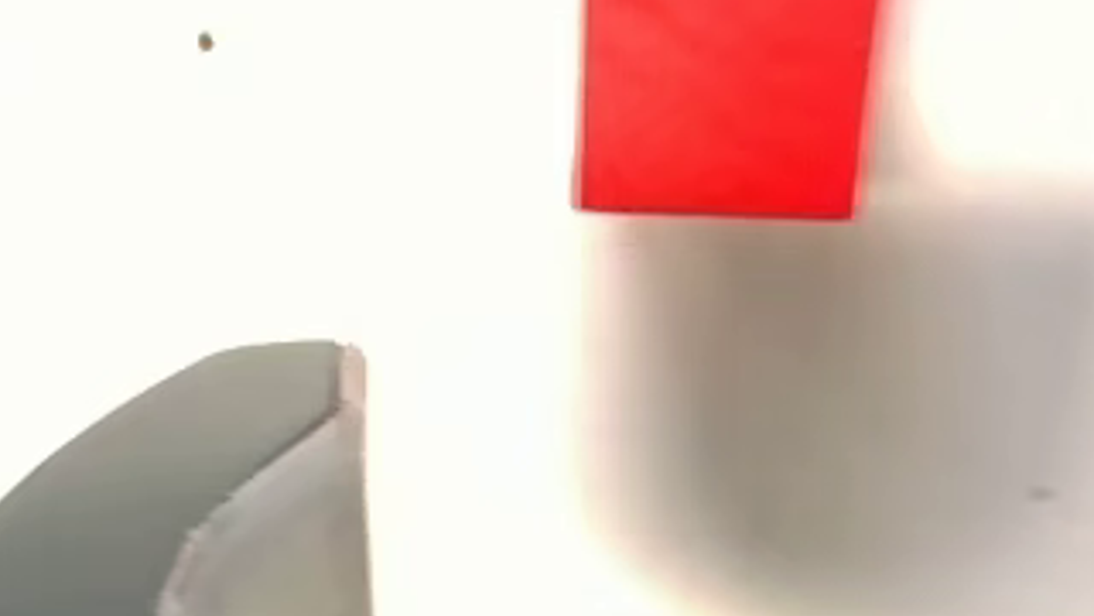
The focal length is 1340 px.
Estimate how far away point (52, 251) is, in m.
0.279
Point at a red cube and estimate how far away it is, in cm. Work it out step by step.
Location: (736, 56)
Opposite edges: (583, 50), (880, 59)
Apparent size = √((880 - 583)² + (59 - 50)²) = 297 px
Actual size ≈ 4.0 cm
Depth = focal length · actual size / apparent size = 1340 · 4.0 / 297 = 18.0 cm
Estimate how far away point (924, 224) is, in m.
0.227
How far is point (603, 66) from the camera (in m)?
0.191
